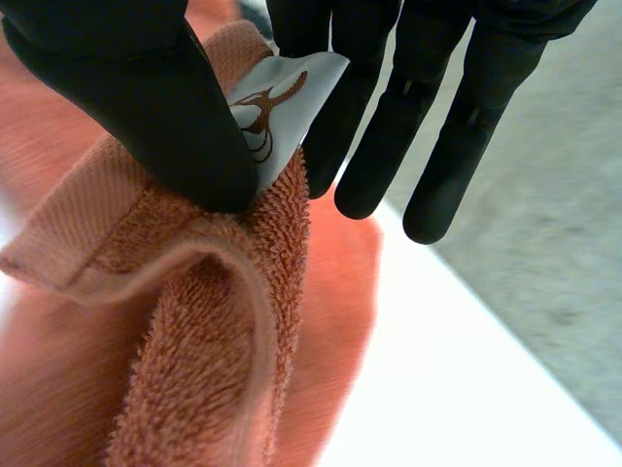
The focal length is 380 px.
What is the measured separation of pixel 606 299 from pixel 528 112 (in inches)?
11.13

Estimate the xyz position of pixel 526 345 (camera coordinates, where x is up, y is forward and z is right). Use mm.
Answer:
(-170, 557, 321)

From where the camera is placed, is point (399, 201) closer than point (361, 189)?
No

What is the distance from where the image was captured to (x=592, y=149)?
1.698 feet

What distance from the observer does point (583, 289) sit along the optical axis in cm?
52.0

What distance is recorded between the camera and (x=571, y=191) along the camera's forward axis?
1.742 ft

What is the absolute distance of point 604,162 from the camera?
50.9 centimetres

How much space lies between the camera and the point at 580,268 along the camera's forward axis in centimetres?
52.4

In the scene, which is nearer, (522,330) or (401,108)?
(401,108)

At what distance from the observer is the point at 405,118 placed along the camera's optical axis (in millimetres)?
129

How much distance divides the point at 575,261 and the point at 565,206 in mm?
77

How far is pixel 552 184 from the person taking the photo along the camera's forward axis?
54.5cm

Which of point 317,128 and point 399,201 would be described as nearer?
point 317,128

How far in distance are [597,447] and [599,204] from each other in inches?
11.80

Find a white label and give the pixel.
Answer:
[282, 96]

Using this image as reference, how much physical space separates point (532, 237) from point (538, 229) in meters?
0.015

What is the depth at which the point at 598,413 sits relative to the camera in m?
0.506

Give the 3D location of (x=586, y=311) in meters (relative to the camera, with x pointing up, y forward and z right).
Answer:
(-0.111, 0.518, 0.381)
